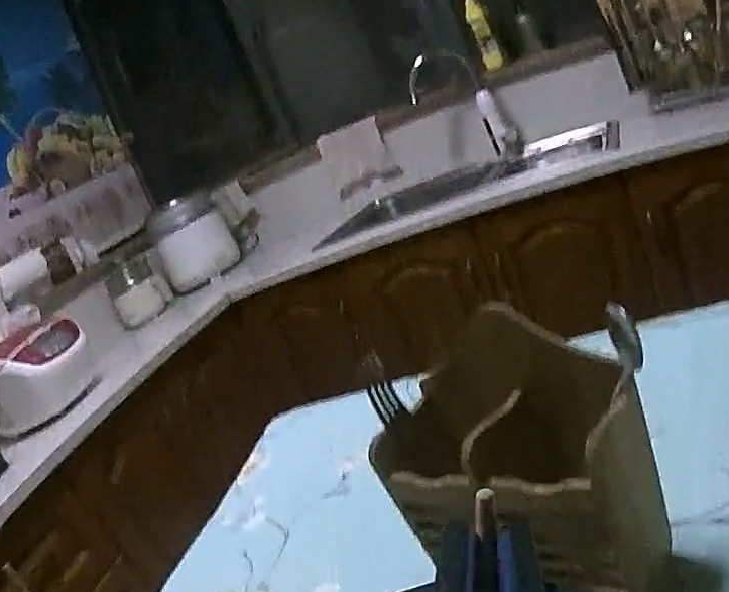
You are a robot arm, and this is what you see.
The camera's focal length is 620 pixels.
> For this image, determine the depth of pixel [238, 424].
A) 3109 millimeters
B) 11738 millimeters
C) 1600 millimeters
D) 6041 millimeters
C
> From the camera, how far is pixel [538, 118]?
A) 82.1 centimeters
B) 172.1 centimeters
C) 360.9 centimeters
B
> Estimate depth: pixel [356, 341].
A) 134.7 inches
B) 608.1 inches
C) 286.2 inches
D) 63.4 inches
D
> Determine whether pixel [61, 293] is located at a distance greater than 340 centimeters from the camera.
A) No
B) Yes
A
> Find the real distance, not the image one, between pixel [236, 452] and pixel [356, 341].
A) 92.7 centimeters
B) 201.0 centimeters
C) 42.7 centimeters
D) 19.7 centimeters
C
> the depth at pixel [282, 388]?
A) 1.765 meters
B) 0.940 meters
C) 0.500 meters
A
